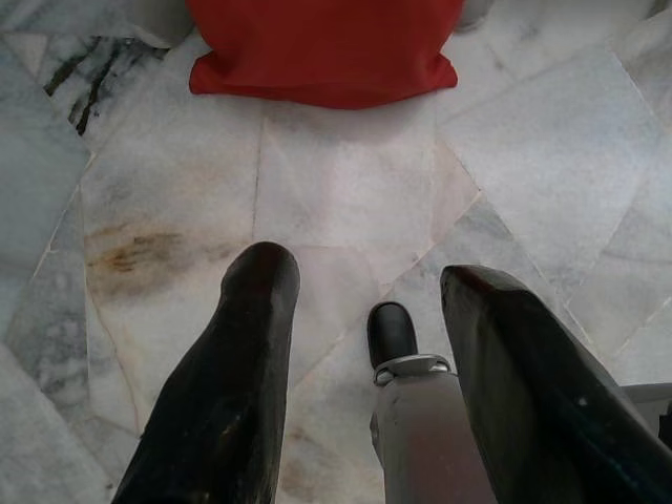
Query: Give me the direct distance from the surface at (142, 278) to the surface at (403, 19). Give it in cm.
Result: 52.1 cm
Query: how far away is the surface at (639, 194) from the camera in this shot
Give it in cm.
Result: 65.4 cm
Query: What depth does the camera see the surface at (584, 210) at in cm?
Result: 65.4 cm
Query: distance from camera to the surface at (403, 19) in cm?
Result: 43.1 cm
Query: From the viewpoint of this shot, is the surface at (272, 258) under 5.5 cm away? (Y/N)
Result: N
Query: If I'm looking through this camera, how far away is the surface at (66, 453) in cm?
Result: 66.3 cm
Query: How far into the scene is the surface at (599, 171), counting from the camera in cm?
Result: 65.6 cm
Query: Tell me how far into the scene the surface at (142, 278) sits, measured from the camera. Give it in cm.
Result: 66.1 cm
